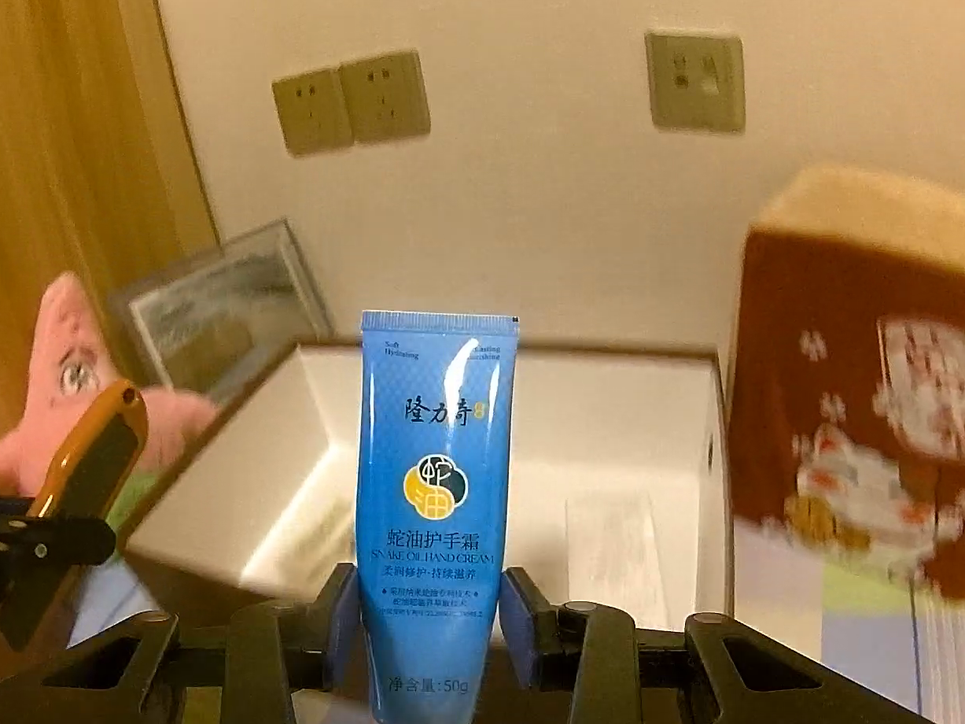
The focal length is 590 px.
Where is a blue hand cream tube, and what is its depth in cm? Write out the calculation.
Location: (436, 515)
Endpoints: (356, 520), (504, 524)
Span in pixels = sqrt((504 - 356)**2 + (524 - 520)**2) = 148 px
True span ~ 3.5 cm
Distance from the camera = focal length * true span / span in pixels = 590 * 3.5 / 148 = 14.0 cm
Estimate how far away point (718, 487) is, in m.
0.31
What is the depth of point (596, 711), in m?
0.07
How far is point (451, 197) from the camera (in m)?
0.56
